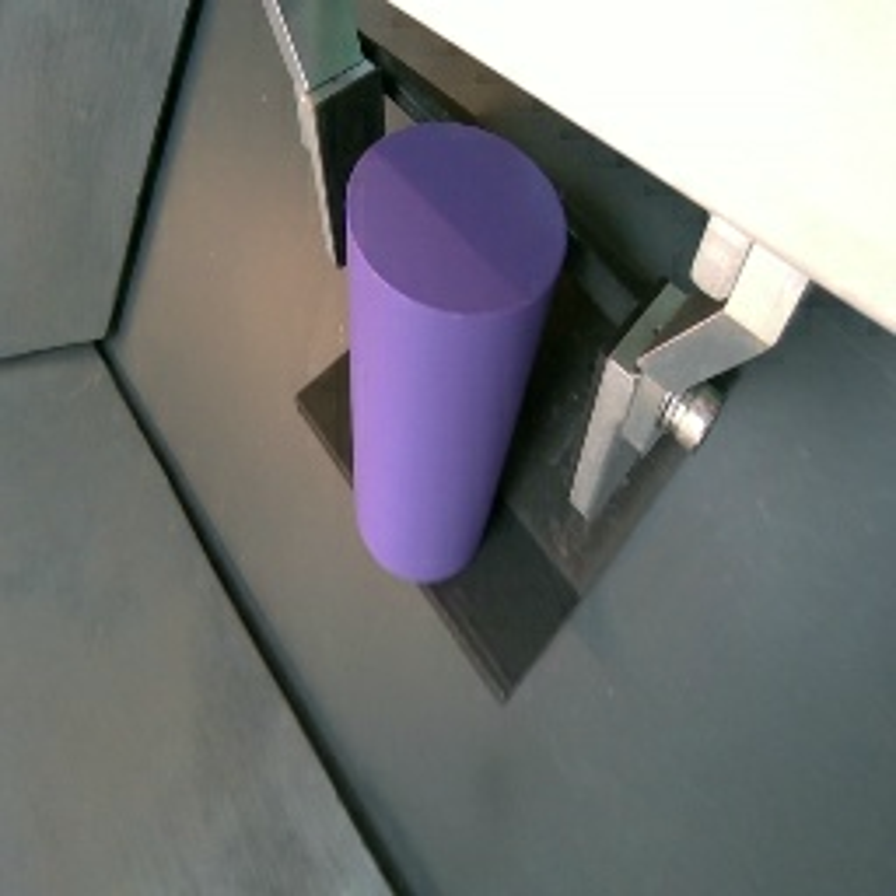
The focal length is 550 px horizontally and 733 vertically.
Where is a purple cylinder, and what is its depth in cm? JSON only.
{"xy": [460, 239], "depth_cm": 11.7}
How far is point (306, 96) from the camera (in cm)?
13.5
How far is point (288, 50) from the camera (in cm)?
13.4
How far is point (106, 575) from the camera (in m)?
0.31
